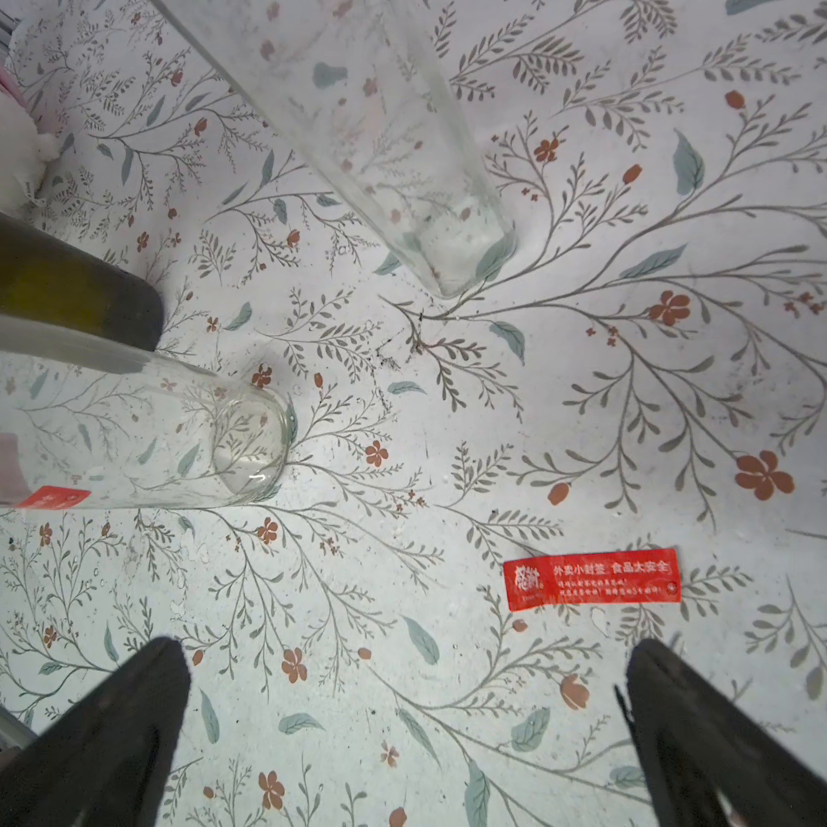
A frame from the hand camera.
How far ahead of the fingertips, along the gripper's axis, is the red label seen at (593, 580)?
9.4 cm.

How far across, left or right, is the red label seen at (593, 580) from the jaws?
Right: 8.4 cm.

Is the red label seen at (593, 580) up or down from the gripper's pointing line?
Down.

